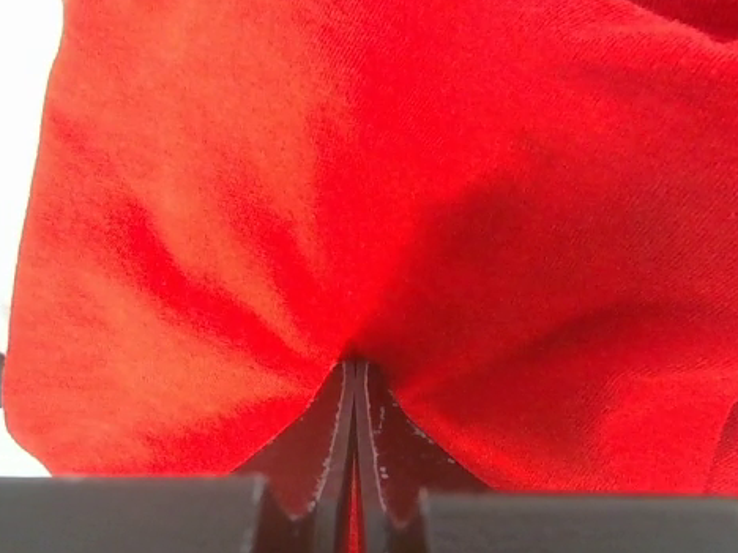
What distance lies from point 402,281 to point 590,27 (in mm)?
59

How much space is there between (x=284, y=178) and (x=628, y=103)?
69 millimetres

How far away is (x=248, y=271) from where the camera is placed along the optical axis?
14.8 centimetres

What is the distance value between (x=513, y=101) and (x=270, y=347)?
8.2 cm

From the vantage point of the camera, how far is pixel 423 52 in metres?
0.12

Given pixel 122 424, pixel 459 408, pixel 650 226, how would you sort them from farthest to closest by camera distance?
pixel 122 424 > pixel 459 408 > pixel 650 226

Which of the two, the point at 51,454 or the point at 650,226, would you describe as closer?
the point at 650,226

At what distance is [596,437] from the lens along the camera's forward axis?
0.13 m

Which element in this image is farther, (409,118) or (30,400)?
(30,400)

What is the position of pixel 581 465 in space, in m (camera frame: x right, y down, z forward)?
(0.046, 0.041, 0.132)

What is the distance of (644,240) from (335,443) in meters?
0.07

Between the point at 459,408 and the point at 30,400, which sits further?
the point at 30,400

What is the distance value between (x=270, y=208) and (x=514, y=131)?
0.06 meters

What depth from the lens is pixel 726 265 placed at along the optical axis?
11.0 cm

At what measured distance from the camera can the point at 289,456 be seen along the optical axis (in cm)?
8.6

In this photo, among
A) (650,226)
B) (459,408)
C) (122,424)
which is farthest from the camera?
(122,424)

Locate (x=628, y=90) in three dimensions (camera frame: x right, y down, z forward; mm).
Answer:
(46, -33, 110)

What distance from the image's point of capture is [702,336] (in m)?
0.12

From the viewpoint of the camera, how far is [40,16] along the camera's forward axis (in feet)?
0.64

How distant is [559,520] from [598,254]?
9.4cm

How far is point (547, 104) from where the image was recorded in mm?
116

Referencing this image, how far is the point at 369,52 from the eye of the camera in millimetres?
121

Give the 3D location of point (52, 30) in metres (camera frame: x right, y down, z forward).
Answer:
(-0.098, -0.077, 0.193)
